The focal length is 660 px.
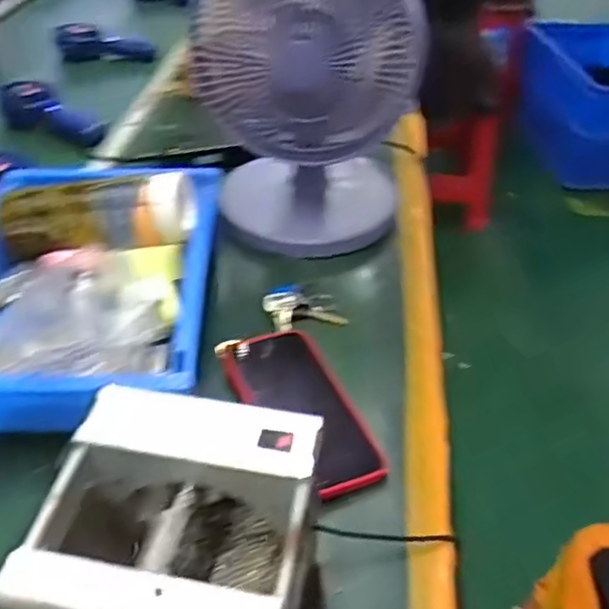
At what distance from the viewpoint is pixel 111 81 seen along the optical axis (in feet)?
3.703

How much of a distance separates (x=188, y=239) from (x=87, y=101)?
26.00 inches

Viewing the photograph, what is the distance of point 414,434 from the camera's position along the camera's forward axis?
1.711 feet

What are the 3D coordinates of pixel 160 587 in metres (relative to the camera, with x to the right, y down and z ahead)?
(-0.061, 0.121, 0.280)

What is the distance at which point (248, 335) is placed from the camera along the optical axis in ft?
1.983

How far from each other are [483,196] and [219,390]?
5.476 feet

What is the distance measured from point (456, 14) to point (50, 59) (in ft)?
3.249

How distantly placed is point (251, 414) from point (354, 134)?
0.370 metres

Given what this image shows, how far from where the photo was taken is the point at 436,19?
1.640 m

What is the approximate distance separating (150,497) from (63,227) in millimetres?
302

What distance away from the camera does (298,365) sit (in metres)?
0.570

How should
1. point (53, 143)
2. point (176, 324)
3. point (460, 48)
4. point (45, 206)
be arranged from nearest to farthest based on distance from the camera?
point (176, 324) → point (45, 206) → point (53, 143) → point (460, 48)

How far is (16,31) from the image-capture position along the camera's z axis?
3.967 ft

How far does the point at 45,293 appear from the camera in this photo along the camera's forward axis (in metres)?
0.557

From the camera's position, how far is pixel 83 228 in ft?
1.927

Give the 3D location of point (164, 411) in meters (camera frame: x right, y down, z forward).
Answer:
(-0.076, 0.058, 0.354)

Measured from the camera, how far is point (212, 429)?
34.5 cm

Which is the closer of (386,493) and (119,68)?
(386,493)

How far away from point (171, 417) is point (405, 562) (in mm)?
204

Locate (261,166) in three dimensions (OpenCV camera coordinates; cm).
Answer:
(-5.2, -16.4, 78.4)

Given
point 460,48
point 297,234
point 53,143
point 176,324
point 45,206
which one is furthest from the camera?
point 460,48

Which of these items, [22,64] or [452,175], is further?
[452,175]

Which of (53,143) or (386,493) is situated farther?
(53,143)
